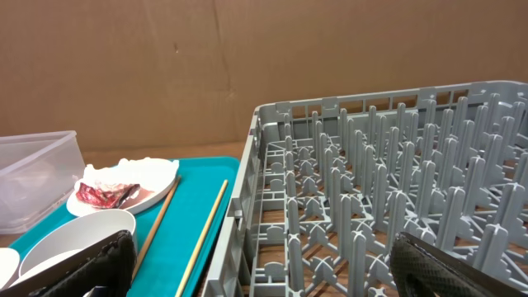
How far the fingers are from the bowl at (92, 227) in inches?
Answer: Straight-line range from the fingertips to the bowl at (92, 227): 14.2 inches.
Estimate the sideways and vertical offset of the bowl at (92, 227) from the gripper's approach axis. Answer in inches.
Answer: The in-plane displacement from the gripper axis to the bowl at (92, 227) amounts to 9.1 inches left and 7.0 inches down.
